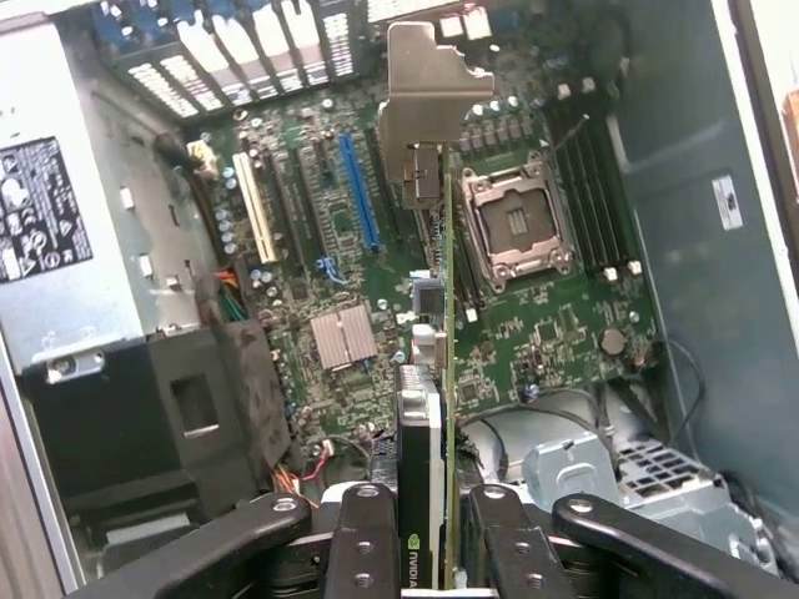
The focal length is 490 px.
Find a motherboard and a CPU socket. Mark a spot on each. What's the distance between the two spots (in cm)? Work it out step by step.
Motherboard: pixel (328, 252), depth ≈ 39.2 cm
CPU socket: pixel (514, 209), depth ≈ 39.3 cm
Offset in the image plane ≈ 15.2 cm
Depth offset = 39.3 - 39.2 = 0.1 cm
Total distance = √(offset in the image plane² + depth offset²) = √(15.2² + 0.1²) = 15.2 cm
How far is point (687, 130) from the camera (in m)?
0.307
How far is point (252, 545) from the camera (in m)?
0.088
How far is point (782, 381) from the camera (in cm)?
28.1
